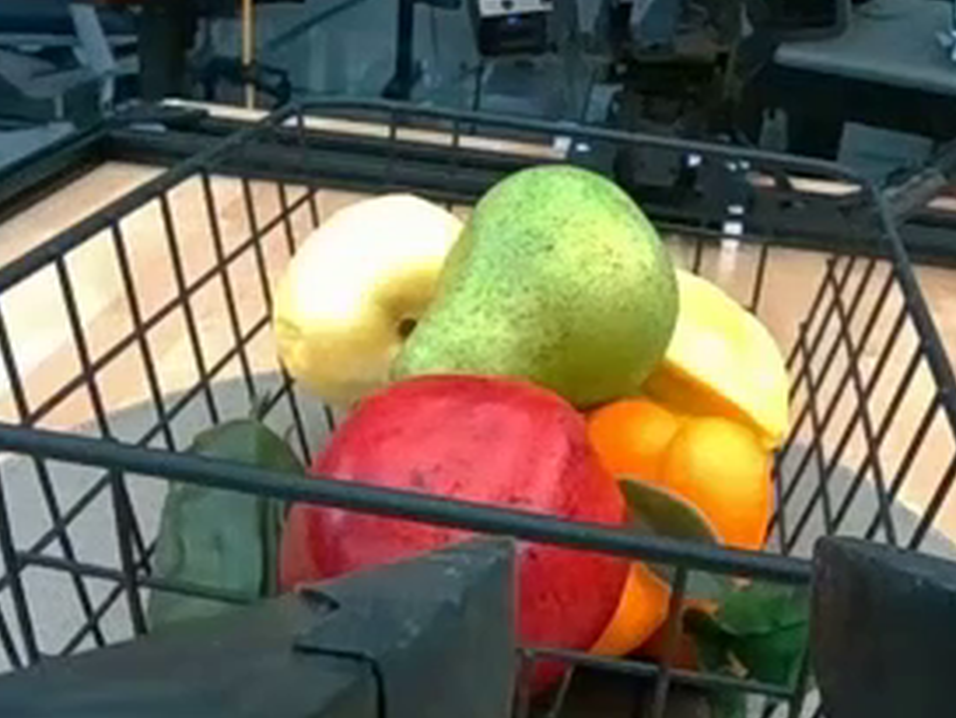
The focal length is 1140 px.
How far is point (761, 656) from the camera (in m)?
0.304
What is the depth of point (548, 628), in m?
0.258
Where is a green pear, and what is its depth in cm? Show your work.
Position in the image: (551, 313)
Edge pixels: (447, 266), (679, 302)
Apparent size = √((679 - 447)² + (302 - 266)²) = 235 px
Real size ≈ 7.4 cm
Distance from the camera = focal length · real size / apparent size = 1140 · 7.4 / 235 = 35.9 cm
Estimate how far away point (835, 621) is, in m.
0.102
